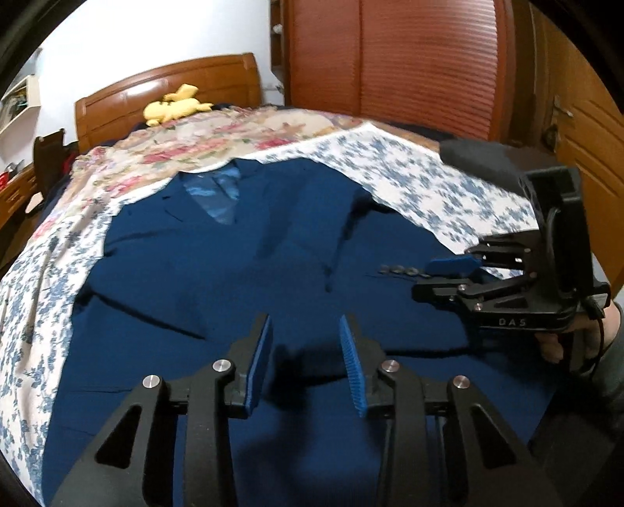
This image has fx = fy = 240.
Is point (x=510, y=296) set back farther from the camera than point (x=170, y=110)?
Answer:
no
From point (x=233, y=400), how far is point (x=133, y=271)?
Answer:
10.2 in
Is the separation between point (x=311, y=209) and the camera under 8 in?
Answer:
no
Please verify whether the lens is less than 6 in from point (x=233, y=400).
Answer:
yes
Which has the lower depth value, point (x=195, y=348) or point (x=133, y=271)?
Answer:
point (x=195, y=348)
